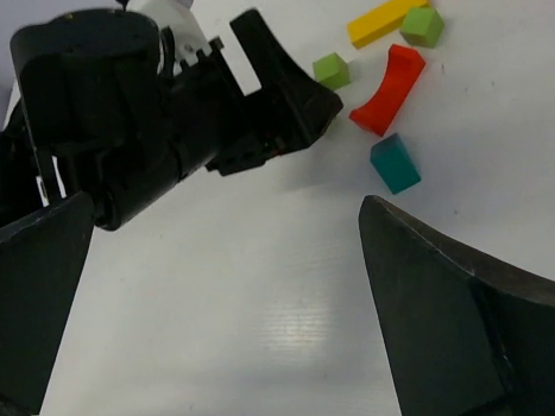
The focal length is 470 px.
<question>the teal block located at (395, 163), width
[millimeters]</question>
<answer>27</answer>
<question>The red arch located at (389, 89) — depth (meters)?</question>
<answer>0.398</answer>
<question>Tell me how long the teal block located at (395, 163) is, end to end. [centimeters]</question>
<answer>4.3</answer>
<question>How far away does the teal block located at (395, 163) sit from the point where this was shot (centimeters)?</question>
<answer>36.8</answer>
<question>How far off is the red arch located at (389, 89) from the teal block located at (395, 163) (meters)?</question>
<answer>0.069</answer>
